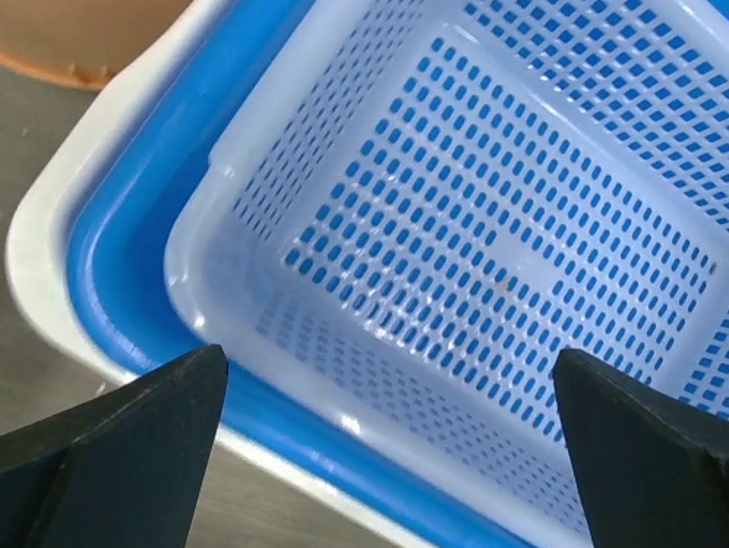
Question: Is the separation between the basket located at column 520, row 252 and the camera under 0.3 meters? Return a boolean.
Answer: False

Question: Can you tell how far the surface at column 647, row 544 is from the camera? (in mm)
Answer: Seen from the camera, the surface at column 647, row 544 lies at a depth of 92 millimeters.

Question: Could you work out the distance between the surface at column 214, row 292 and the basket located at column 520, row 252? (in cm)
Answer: Between the surface at column 214, row 292 and the basket located at column 520, row 252, the distance is 20.7 centimeters.

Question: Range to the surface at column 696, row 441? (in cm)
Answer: Along the camera's viewing axis, the surface at column 696, row 441 is 8.0 centimeters out.

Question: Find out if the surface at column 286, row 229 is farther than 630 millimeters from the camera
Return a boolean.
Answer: False

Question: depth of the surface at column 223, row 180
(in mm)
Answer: The surface at column 223, row 180 lies at roughly 238 millimeters from the camera.

